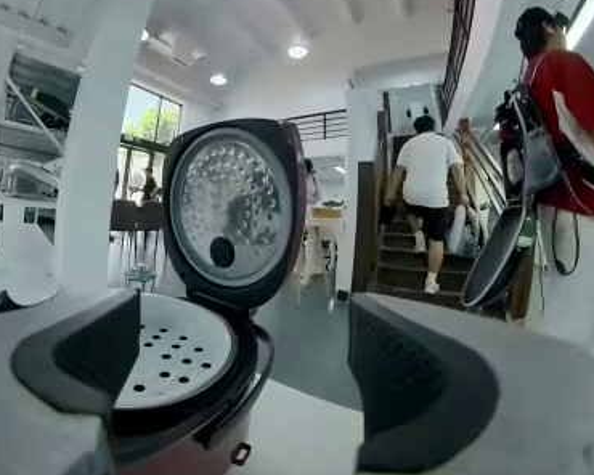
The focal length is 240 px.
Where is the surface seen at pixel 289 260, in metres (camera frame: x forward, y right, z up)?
(0.293, -0.008, -0.028)

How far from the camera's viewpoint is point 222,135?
0.994 ft

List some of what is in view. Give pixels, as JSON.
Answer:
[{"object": "rice cooker", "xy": [169, 405]}]

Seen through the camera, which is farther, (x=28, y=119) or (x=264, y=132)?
(x=28, y=119)

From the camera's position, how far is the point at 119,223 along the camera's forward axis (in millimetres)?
2537

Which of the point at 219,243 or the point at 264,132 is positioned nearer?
the point at 264,132

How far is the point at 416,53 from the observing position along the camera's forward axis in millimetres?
4615

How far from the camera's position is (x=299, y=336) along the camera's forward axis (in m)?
1.76

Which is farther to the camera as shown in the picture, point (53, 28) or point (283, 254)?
point (53, 28)

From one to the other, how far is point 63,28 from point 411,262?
14.740 ft

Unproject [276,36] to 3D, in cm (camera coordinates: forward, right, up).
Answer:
(477.0, -28.7, 502.4)

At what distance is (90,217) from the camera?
37.12 inches

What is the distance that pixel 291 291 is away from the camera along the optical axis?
255.3cm

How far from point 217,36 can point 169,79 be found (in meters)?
2.06

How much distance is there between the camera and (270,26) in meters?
4.39

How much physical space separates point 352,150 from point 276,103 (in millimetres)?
4951

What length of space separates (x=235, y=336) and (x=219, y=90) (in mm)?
8185

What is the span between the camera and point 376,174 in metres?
2.21
